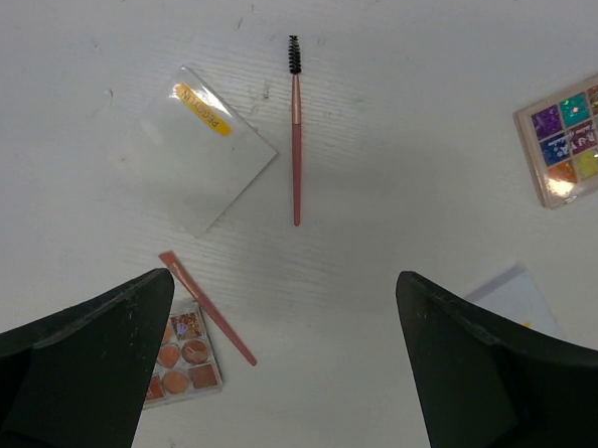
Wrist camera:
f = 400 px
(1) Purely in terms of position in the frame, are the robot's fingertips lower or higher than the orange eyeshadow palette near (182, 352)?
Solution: higher
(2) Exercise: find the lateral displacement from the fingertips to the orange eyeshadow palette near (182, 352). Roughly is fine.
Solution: 0.08 m left
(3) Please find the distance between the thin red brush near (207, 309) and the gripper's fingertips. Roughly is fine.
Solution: 0.14 m
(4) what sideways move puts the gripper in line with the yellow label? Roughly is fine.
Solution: 0.05 m left
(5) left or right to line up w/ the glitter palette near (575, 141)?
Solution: right
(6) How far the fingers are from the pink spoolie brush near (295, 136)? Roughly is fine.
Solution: 0.13 m
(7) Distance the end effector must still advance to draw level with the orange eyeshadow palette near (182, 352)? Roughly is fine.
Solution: 0.03 m
